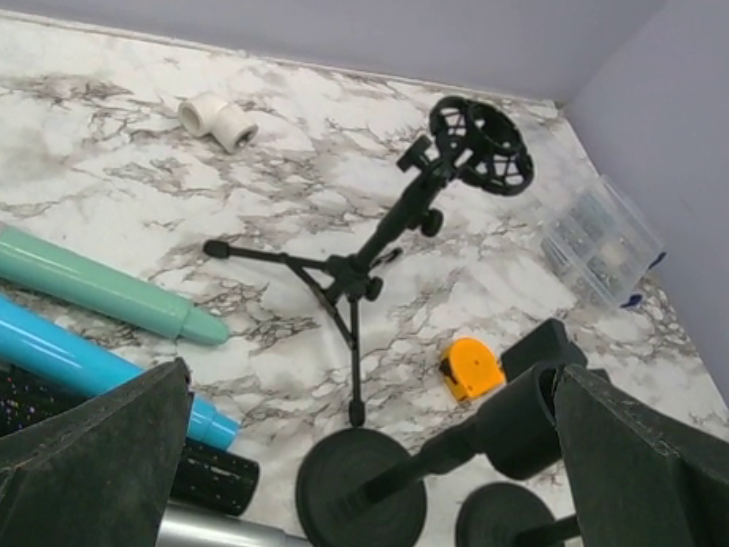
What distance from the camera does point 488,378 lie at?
58.4cm

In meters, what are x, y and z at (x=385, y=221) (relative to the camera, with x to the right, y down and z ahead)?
(0.016, -0.038, 0.463)

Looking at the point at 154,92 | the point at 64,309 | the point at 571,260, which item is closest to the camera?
the point at 64,309

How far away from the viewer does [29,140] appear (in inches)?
20.26

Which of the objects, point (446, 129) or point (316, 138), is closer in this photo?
point (446, 129)

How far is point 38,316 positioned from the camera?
41.3cm

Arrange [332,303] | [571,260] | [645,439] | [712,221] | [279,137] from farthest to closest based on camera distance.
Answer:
[712,221] → [571,260] → [279,137] → [332,303] → [645,439]

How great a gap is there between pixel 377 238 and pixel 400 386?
6.00 inches

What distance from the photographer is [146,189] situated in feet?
1.778

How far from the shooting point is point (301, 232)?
597 mm

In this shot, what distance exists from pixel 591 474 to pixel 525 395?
16.4cm

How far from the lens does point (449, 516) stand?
509 millimetres

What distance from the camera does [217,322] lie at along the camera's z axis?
478mm

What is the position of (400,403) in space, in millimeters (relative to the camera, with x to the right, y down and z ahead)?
(32, 115, 546)

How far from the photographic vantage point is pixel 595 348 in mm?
716

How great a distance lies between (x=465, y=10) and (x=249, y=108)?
0.303m

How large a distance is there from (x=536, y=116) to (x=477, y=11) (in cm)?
22.2

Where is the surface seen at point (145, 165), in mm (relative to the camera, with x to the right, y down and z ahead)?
(-190, -93, 554)

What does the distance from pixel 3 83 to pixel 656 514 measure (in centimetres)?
59.3

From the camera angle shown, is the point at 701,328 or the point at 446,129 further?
the point at 701,328

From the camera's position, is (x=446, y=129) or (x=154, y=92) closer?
(x=446, y=129)

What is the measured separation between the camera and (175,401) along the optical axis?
144 millimetres

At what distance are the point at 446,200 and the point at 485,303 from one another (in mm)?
137
